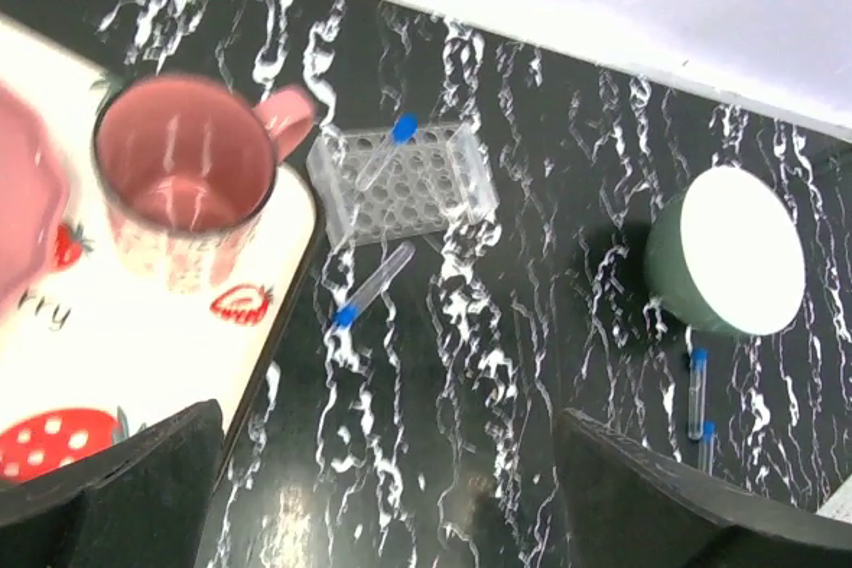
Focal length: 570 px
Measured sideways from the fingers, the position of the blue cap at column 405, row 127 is 0.6 centimeters right.
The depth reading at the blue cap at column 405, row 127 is 36.9 centimeters.
